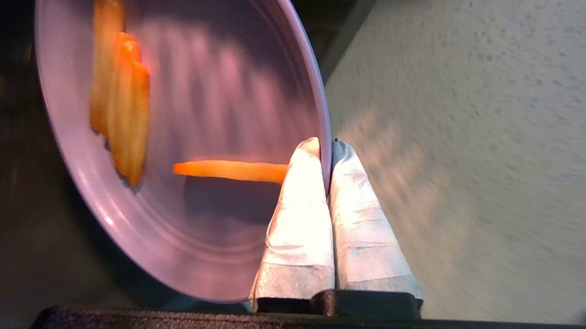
> how far away is the plate at pixel <192, 114> from the camera in this shot
Answer in cm. Digits only.
17.2
> Report the depth value at the spot at <386, 113>. Answer in cm. Digits only.
22.7
> The spot at <91, 283> and the spot at <506, 63>: which of them is farther from the lens?
spot at <91, 283>
